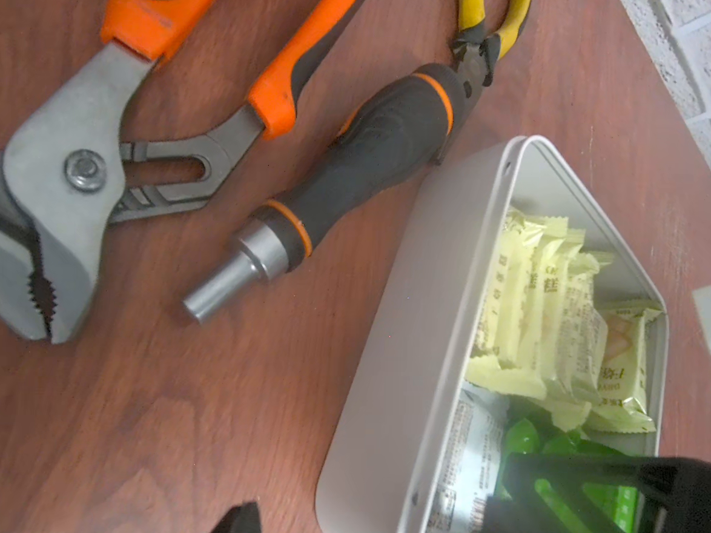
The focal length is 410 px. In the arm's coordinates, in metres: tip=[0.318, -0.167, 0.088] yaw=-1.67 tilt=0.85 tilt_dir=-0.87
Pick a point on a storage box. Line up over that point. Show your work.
Storage box: pixel (378, 480)
Going straight down, the gripper lands at: (254, 442)
Error right in the picture ≈ 0.031 m
Error up in the picture ≈ -0.011 m
Picture right, in the arm's axes = (cos(yaw), sin(yaw)) = (cos(-1.67), sin(-1.67)) = (-0.099, -0.995)
Picture up, in the arm's axes = (-sin(yaw), cos(yaw)) = (0.995, -0.099)
Move = error right × picture right + error up × picture up = 0.031 × (-0.099, -0.995) + (-0.011) × (0.995, -0.099) = (-0.014, -0.030) m
Target = tip + move = (0.318, -0.167) + (-0.014, -0.030) = (0.304, -0.197) m
Length of the move = √((-0.014)² + (-0.030)²) = 0.033 m
Lined up already (within 0.02 m)? 0.033 ≥ 0.02, so no
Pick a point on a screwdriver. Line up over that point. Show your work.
Screwdriver: pixel (393, 136)
Going straight down, the gripper lands at: (254, 442)
Error right in the picture ≈ 0.041 m
Error up in the picture ≈ 0.112 m
Picture right, in the arm's axes = (cos(yaw), sin(yaw)) = (cos(-1.67), sin(-1.67)) = (-0.099, -0.995)
Picture up, in the arm's axes = (-sin(yaw), cos(yaw)) = (0.995, -0.099)
Move = error right × picture right + error up × picture up = 0.041 × (-0.099, -0.995) + 0.112 × (0.995, -0.099) = (0.107, -0.052) m
Target = tip + move = (0.318, -0.167) + (0.107, -0.052) = (0.425, -0.219) m
Length of the move = √(0.107² + (-0.052)²) = 0.119 m
Lined up already (within 0.02 m)? 0.119 ≥ 0.02, so no
